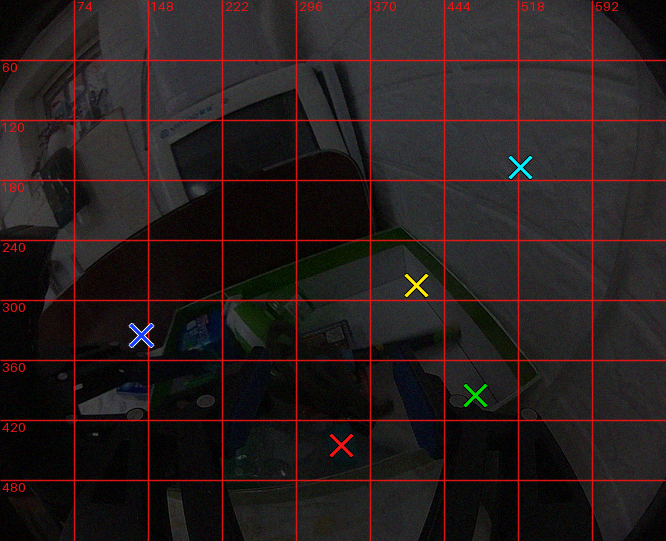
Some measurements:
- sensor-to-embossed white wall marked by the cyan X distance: 87 millimetres
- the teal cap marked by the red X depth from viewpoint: 136 millimetres
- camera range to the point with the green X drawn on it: 170 millimetres
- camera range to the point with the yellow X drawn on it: 283 millimetres
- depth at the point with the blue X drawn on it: 283 millimetres
